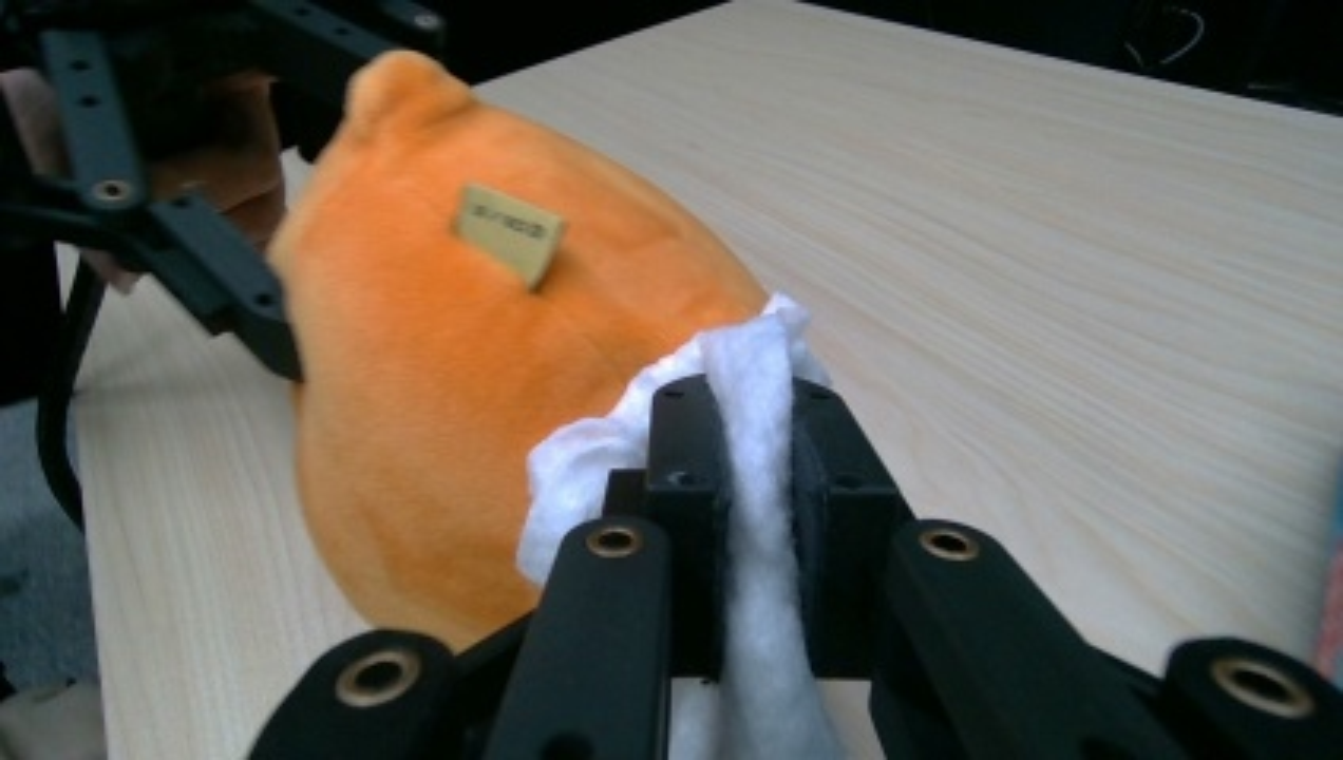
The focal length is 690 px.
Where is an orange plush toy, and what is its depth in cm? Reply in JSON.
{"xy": [467, 349], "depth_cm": 13.1}
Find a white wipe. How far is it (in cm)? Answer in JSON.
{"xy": [752, 717], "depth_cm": 7.4}
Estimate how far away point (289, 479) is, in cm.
25.5
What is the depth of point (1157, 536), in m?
0.201
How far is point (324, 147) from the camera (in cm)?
20.1
